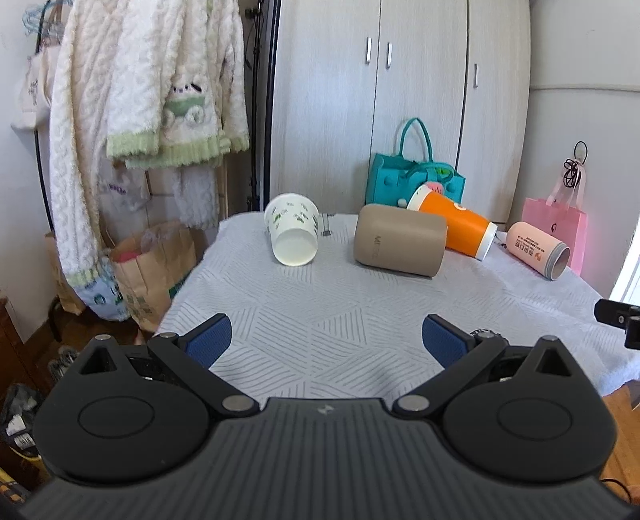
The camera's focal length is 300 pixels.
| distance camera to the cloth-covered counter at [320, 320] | 10 inches. |
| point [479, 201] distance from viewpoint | 43 inches. |
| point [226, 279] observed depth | 12 inches. |
